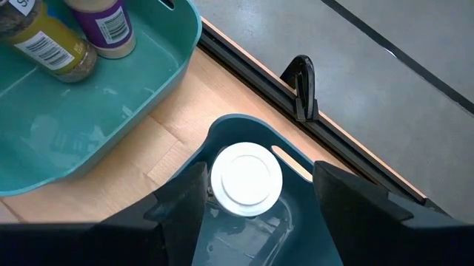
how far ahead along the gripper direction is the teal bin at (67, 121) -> 13.3 centimetres
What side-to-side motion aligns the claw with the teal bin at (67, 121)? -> 18.0 centimetres to the left
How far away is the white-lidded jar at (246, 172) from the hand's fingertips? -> 3.8 centimetres
